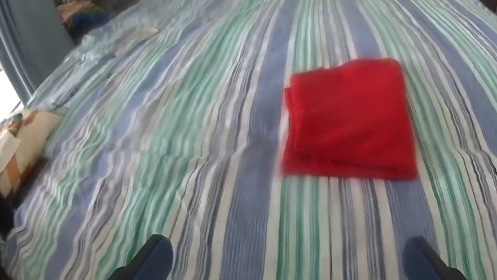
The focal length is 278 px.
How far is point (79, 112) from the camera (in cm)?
56.2
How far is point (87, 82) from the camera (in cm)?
67.2
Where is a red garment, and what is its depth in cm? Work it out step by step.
Location: (350, 121)
Edges: (288, 119), (410, 119)
Size in the image = 410 - 288 = 122 px
True size ~ 19.2 cm
Distance from the camera = focal length * true size / size in the image = 278 * 19.2 / 122 = 43.8 cm
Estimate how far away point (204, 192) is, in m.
0.365
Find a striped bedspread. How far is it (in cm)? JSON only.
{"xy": [244, 265], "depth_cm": 29.3}
